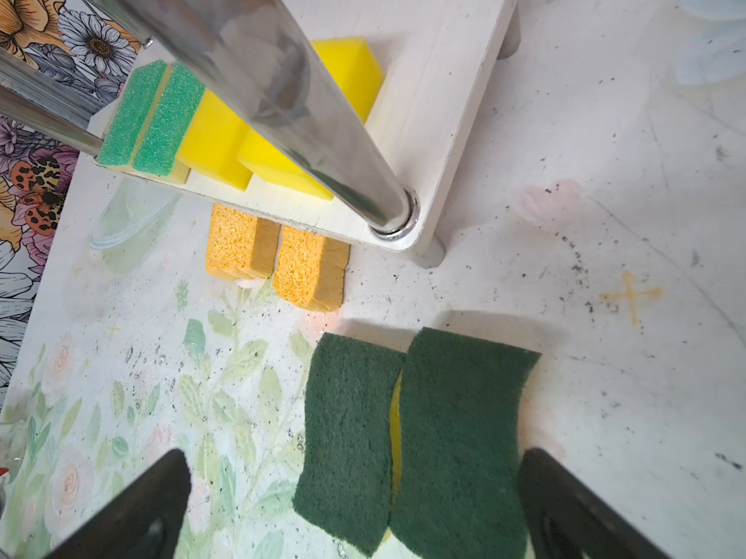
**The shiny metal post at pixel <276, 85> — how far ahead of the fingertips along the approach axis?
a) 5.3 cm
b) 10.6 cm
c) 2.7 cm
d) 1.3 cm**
a

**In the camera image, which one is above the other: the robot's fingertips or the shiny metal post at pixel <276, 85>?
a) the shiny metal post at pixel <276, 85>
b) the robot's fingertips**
a

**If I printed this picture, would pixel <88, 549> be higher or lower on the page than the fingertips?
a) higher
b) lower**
b

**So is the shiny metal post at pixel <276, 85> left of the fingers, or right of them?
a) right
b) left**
b

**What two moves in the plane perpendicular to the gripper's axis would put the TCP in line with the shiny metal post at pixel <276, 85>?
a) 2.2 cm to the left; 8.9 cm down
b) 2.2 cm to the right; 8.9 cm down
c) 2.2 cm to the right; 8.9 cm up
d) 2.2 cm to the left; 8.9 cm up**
d

